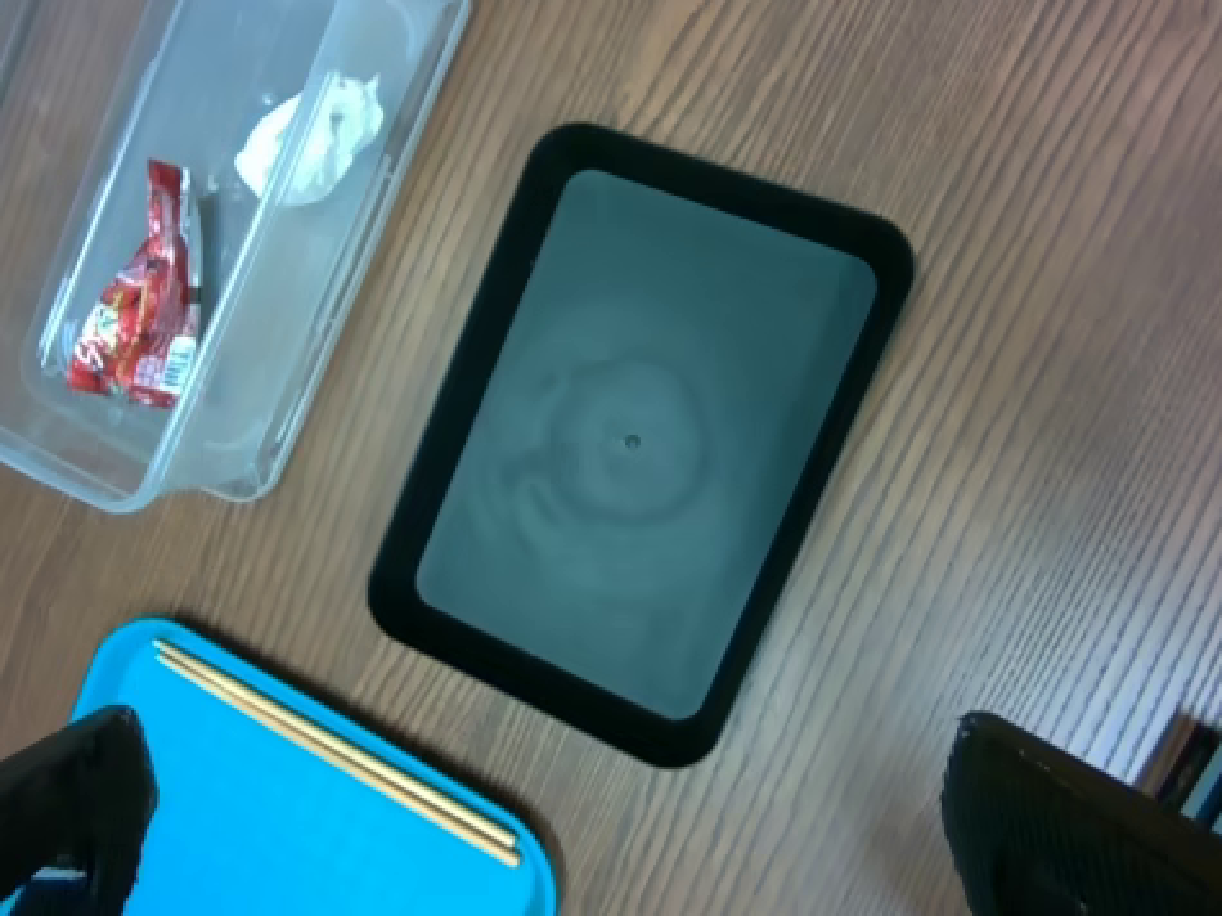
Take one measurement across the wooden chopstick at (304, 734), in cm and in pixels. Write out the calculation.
Real size ≈ 23.9 cm
Edge pixels: (157, 654), (518, 852)
Apparent size = √((518 − 157)² + (852 − 654)²) = 412 px
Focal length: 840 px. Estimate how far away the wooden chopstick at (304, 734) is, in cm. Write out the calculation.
Depth = focal length × real size ÷ apparent size = 840 × 23.9 ÷ 412 = 48.7 cm
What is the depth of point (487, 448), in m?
0.447
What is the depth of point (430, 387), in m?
0.457
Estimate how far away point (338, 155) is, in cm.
43.2
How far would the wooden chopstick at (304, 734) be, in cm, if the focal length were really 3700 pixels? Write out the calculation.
Depth = focal length × real size ÷ apparent size = 3700 × 23.9 ÷ 412 = 214.6 cm
